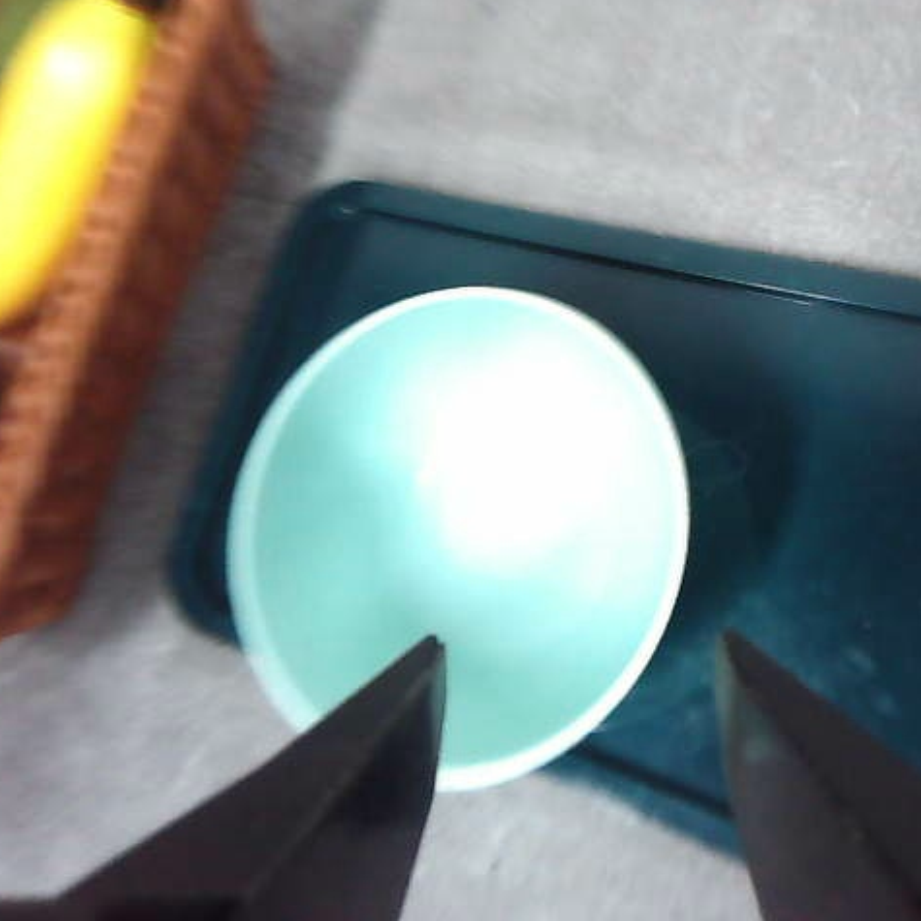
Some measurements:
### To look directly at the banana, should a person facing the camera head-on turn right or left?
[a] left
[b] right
b

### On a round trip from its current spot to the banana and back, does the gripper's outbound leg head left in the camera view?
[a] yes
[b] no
a

